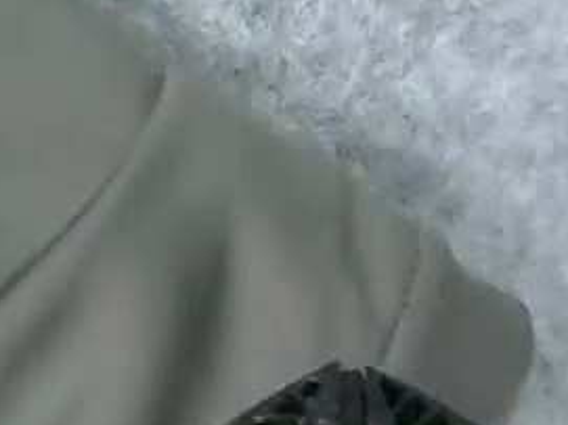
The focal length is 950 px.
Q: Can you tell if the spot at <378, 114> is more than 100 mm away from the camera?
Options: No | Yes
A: Yes
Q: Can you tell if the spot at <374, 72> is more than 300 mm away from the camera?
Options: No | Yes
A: No
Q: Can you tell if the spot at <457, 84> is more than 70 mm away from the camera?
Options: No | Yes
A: Yes
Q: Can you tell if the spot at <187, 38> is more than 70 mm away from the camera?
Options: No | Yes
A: Yes
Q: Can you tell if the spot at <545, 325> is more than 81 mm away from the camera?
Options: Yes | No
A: Yes
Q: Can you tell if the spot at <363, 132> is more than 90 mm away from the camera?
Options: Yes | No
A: Yes
